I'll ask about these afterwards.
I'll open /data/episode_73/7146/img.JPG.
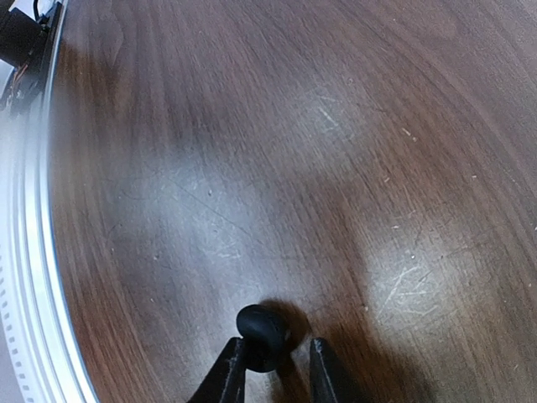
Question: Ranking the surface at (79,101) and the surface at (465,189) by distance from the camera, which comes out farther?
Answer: the surface at (79,101)

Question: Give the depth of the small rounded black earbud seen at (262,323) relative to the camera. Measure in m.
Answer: 0.095m

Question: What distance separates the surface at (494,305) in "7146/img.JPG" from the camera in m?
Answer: 0.080m

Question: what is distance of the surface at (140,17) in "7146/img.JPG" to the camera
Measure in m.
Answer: 0.177m

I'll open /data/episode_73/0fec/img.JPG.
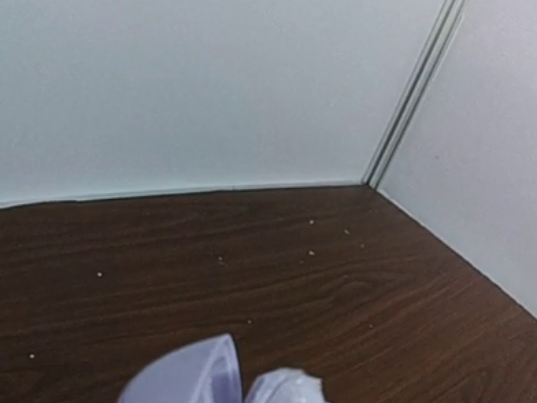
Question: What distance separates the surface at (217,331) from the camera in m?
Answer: 0.413m

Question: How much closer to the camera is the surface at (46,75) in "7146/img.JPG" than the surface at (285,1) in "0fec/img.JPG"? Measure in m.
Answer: 0.377m

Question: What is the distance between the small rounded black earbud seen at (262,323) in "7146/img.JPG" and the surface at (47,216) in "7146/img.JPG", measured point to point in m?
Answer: 0.176m

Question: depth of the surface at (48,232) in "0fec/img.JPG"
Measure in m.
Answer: 0.453m

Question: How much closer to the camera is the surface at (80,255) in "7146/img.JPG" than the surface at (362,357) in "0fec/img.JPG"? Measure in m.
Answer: 0.303m

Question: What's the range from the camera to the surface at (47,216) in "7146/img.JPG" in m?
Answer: 0.162m

